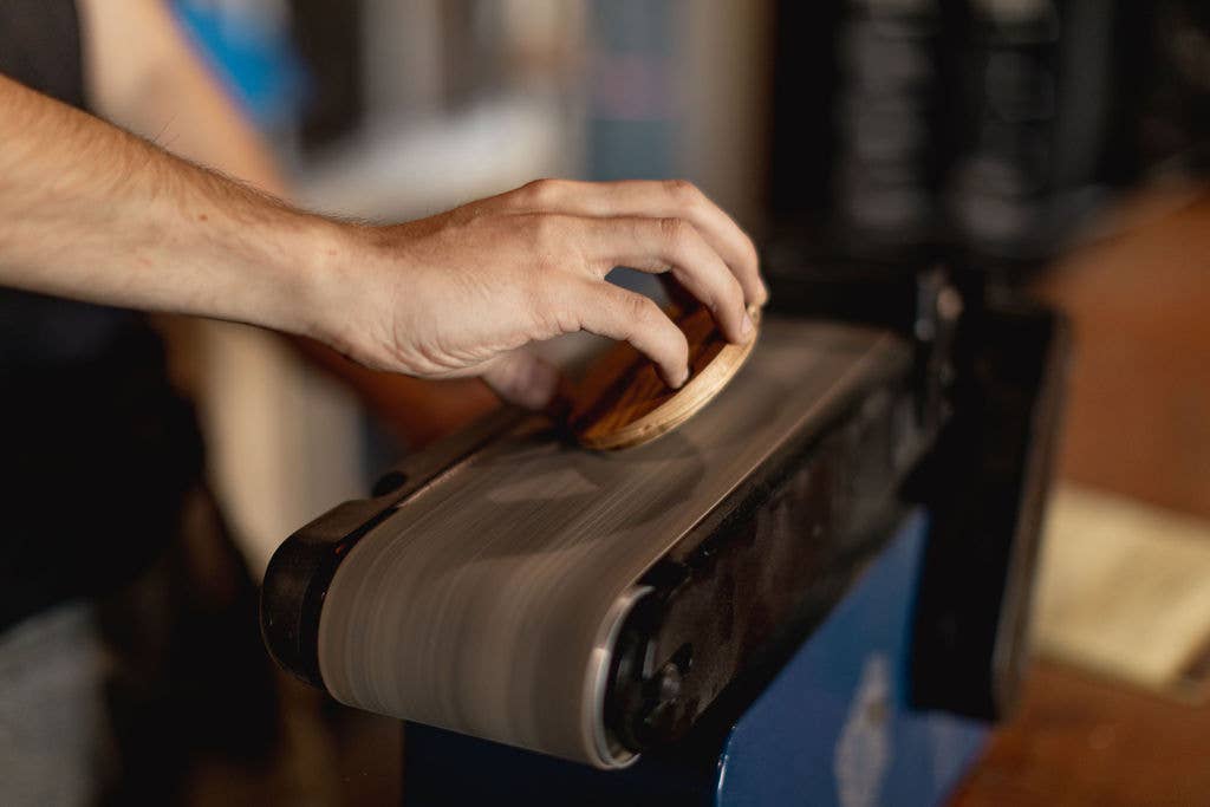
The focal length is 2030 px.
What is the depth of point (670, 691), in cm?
80.5
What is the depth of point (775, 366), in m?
1.047
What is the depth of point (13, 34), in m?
1.005
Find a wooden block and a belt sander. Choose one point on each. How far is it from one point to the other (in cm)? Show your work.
Wooden block: pixel (642, 391), depth: about 94.0 cm
Belt sander: pixel (678, 539), depth: about 85.2 cm
Offset in the image plane: about 6.4 cm
Depth offset = 94.0 - 85.2 = 8.8 cm
Straight-line distance = sqrt(offset in the image plane^2 + depth offset^2) = sqrt(6.4^2 + 8.8^2) = 10.9 cm
